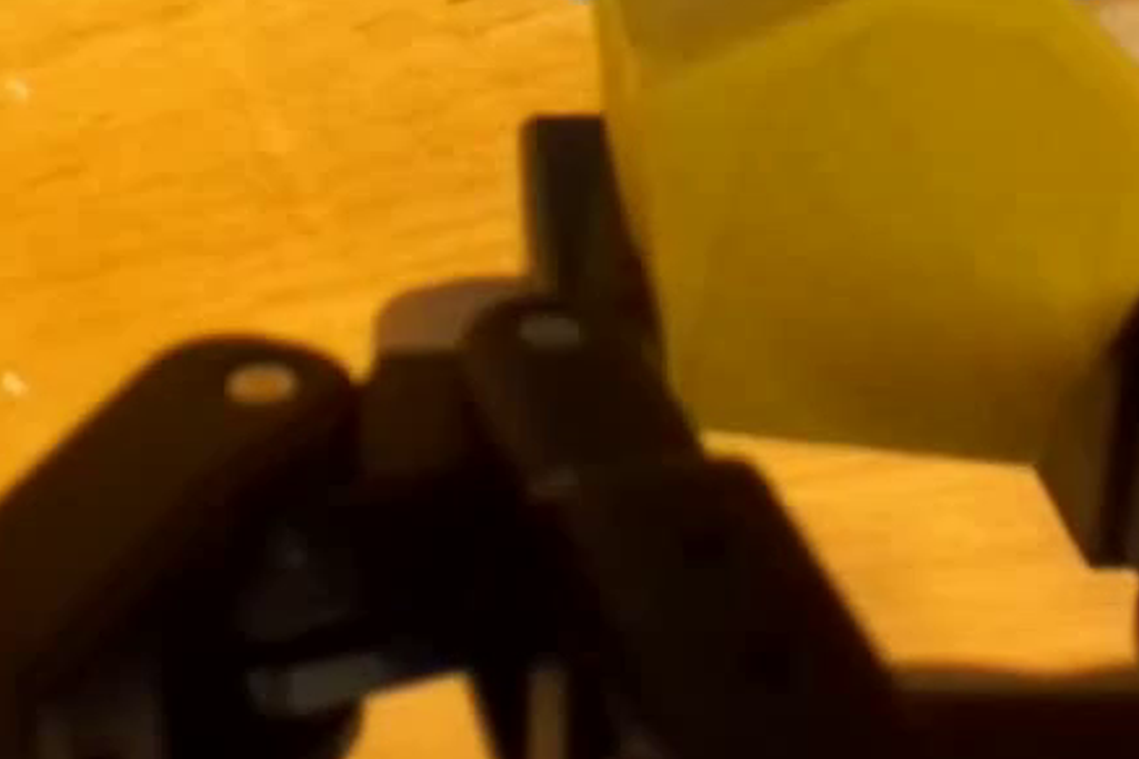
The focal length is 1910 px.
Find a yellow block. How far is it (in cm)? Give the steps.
Position in the image: (908, 170)
Endpoints: (649, 270), (1119, 51)
Size in the image = √((1119 - 649)² + (270 - 51)²) = 519 px
Actual size ≈ 3.7 cm
Distance from the camera = focal length · actual size / size in the image = 1910 · 3.7 / 519 = 13.6 cm
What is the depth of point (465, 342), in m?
0.128
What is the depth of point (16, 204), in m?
0.364
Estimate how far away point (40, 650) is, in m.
0.096
